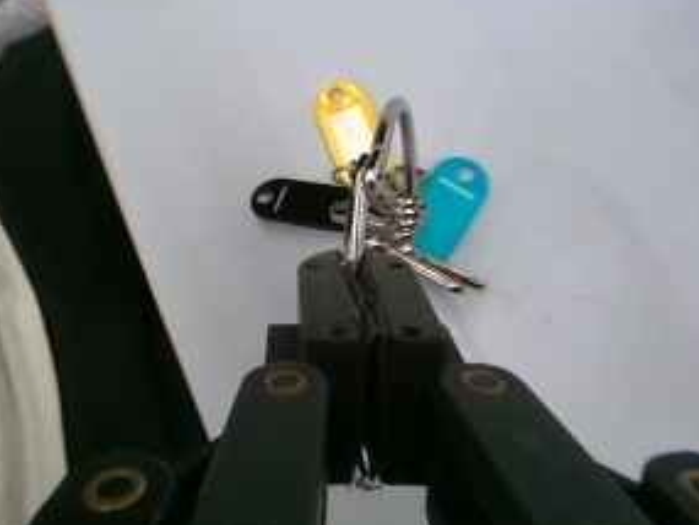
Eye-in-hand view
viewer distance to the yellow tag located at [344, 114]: 8.5 in
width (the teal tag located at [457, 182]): 0.8 in
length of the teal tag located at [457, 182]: 1.4 in
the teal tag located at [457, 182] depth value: 7.7 in
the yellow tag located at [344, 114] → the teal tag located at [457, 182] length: 2.2 in
